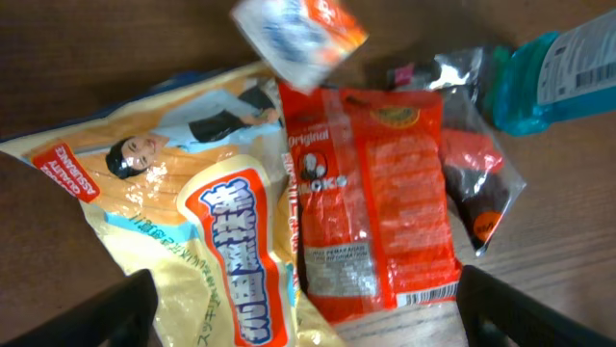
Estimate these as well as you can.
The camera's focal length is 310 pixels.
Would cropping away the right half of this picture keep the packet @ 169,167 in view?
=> Yes.
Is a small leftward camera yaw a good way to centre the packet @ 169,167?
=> Yes.
